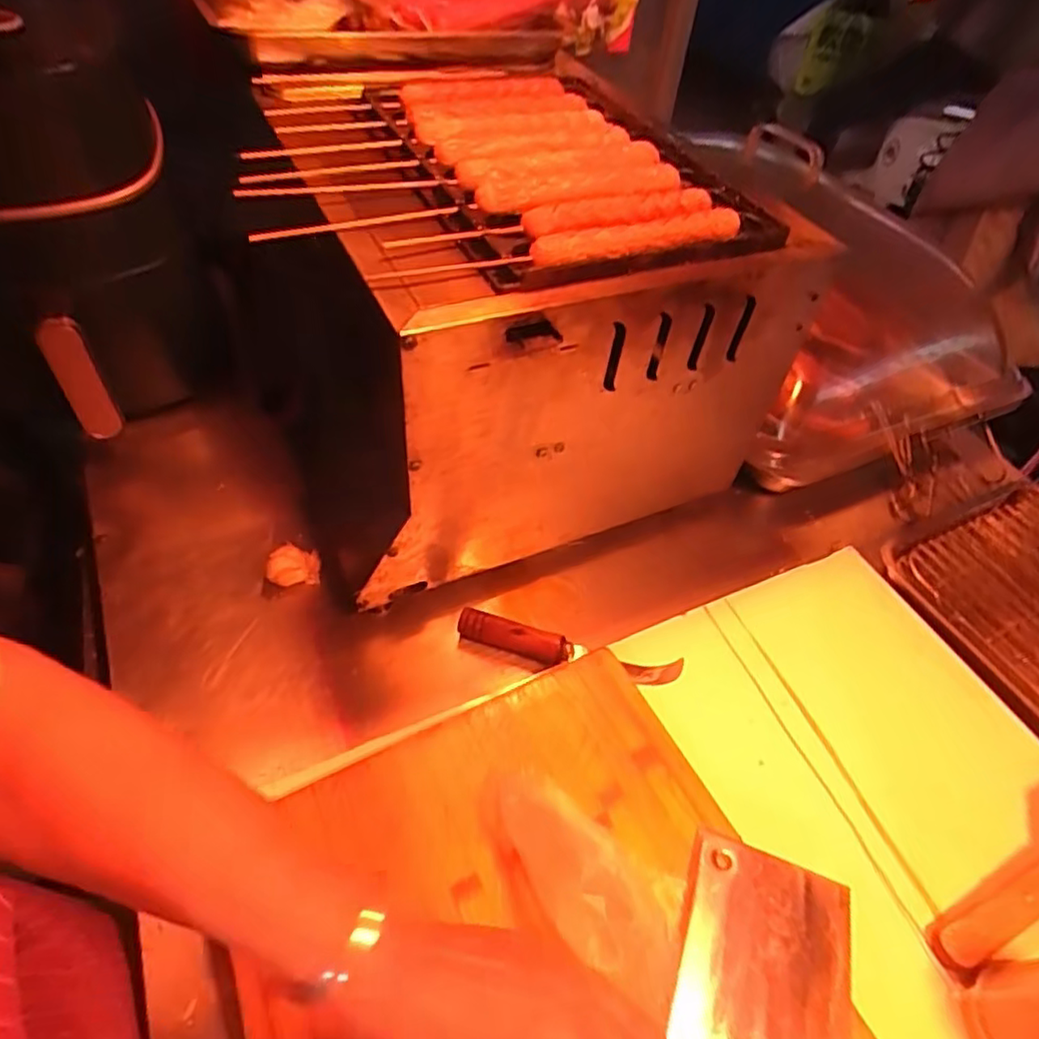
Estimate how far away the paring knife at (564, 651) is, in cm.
51.7
